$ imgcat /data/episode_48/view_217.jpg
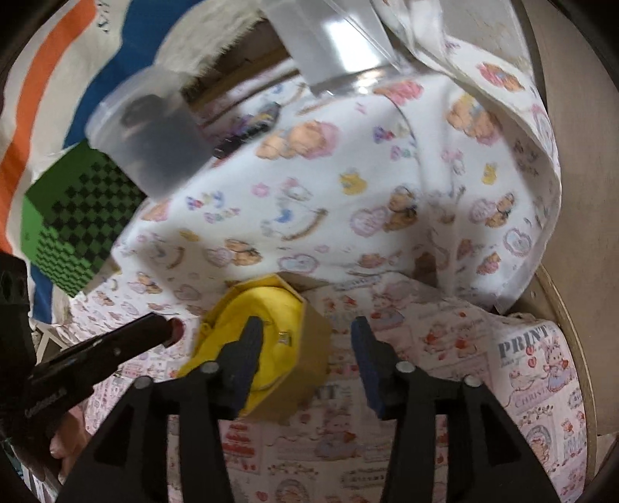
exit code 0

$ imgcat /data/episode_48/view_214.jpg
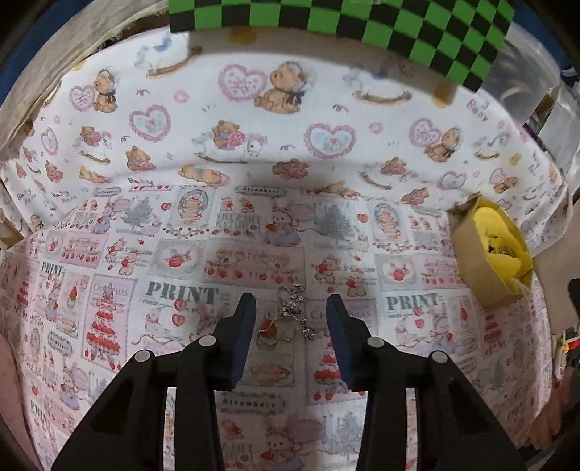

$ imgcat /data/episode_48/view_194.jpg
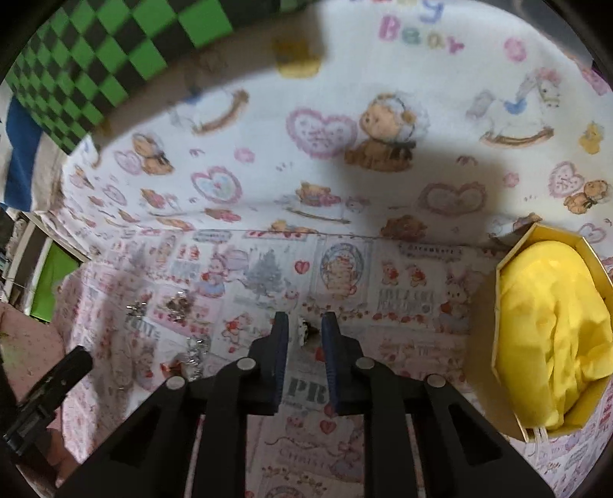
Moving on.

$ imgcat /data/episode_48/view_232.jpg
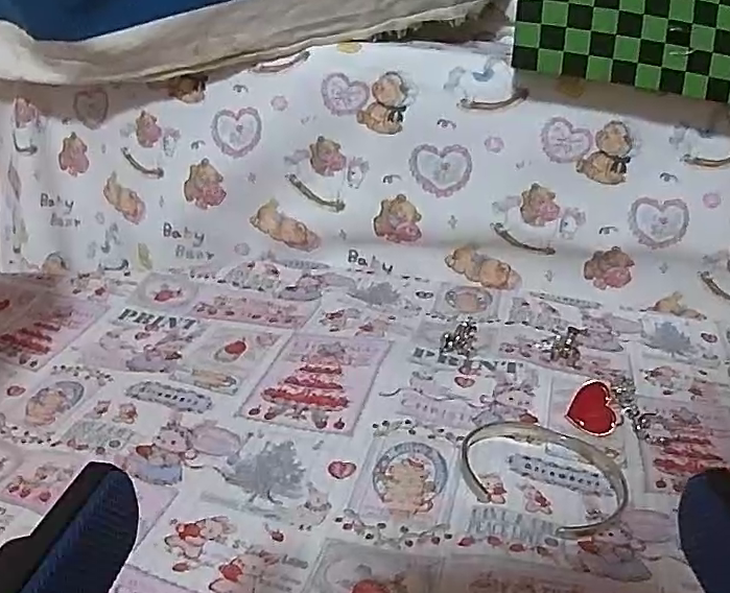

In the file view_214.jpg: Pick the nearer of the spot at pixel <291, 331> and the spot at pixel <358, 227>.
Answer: spot at pixel <291, 331>
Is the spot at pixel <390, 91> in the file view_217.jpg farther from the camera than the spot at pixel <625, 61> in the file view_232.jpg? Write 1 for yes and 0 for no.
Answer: 0
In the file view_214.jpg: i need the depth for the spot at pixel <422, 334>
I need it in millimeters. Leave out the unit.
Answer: 140
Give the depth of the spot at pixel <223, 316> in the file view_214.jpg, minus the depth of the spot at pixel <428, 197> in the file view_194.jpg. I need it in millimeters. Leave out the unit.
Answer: 29
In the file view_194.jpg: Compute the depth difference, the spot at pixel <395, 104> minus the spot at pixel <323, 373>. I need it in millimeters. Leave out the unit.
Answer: -57
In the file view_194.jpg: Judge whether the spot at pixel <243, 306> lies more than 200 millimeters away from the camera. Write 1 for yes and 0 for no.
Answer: 0
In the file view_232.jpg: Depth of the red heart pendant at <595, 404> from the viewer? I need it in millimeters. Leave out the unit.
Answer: 277
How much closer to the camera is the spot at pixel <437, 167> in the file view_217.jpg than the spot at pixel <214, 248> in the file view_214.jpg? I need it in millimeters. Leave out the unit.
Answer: 43
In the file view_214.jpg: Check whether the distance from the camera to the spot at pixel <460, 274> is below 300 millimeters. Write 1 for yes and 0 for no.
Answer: 1
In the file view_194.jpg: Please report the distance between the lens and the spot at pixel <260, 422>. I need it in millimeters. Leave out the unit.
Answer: 115
